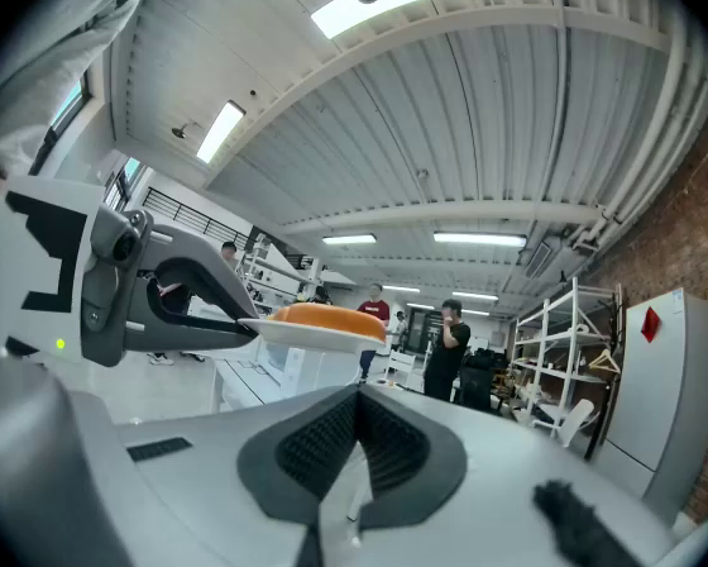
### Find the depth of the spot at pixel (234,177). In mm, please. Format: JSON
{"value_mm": 2705}

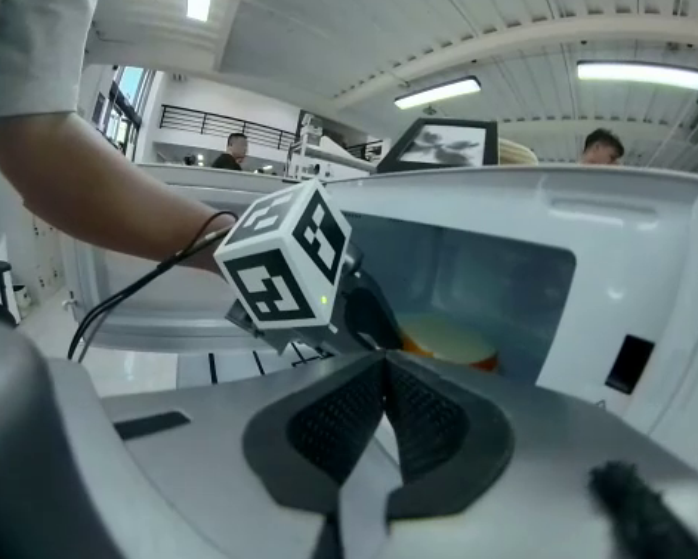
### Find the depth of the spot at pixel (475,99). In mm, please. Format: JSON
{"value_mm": 2089}

